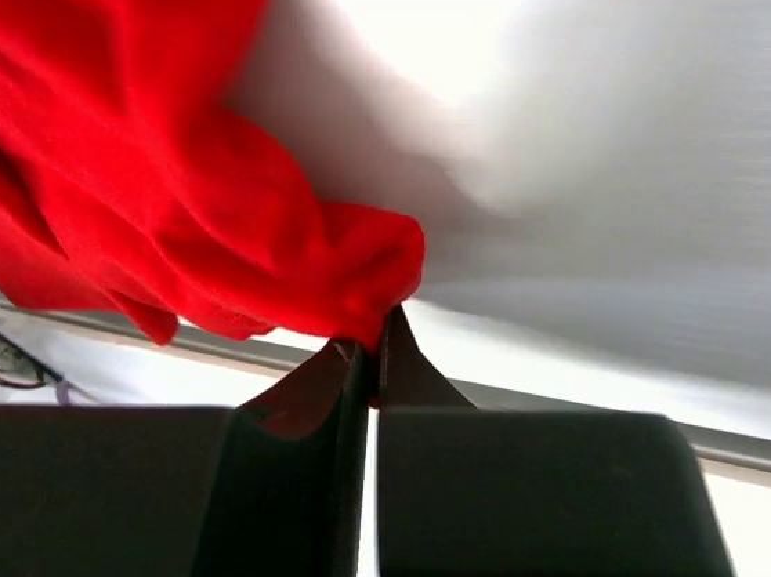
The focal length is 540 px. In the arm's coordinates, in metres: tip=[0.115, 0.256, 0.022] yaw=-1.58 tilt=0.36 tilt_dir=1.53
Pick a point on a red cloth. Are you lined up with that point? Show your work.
Red cloth: at (109, 189)
Going straight down, the gripper lands at: (395, 281)
Error right in the picture: about -0.077 m
Error up in the picture: about 0.024 m
Picture right, in the arm's axes = (cos(yaw), sin(yaw)) = (cos(-1.58), sin(-1.58)) = (-0.009, -1.000)
Picture up, in the arm's axes = (-sin(yaw), cos(yaw)) = (1.000, -0.009)
Move = error right * picture right + error up * picture up = -0.077 * (-0.009, -1.000) + 0.024 * (1.000, -0.009) = (0.025, 0.077) m
New position = tip + move = (0.115, 0.256) + (0.025, 0.077) = (0.140, 0.333) m
Length of the move = sqrt(0.025^2 + 0.077^2) = 0.081 m
Lined up (within 0.02 m)? 0.081 >= 0.02, so no
